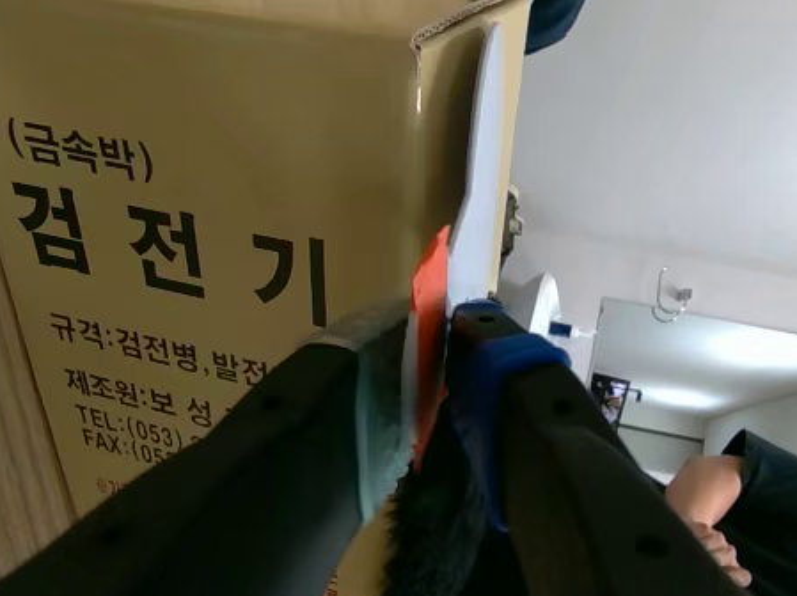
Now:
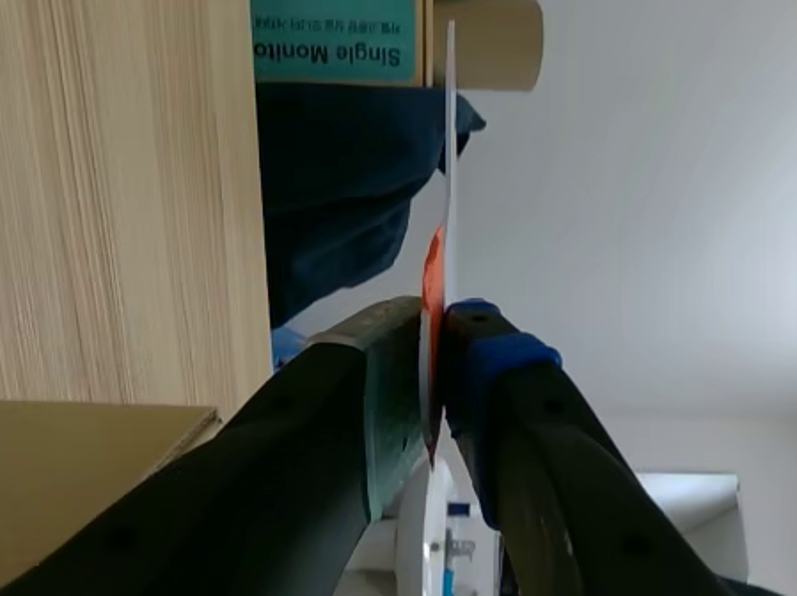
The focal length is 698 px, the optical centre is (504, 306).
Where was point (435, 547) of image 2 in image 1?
hidden
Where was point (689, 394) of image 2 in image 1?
out of view
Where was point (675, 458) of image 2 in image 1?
[781, 320]
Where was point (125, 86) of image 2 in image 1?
out of view
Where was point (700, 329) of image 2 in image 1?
out of view
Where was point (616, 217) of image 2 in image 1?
[782, 47]
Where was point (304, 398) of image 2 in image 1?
on the gripper
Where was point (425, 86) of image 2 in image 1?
out of view
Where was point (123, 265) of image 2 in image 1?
out of view
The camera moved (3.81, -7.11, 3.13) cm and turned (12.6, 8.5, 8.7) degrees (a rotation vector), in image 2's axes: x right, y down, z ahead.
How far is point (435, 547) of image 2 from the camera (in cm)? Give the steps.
Match in image 1: hidden, so can't triangulate
Depth by eye ≈ 217.0 cm
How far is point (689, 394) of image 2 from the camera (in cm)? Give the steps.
Match in image 1: out of view, so can't triangulate
Depth by eye ≈ 231.0 cm
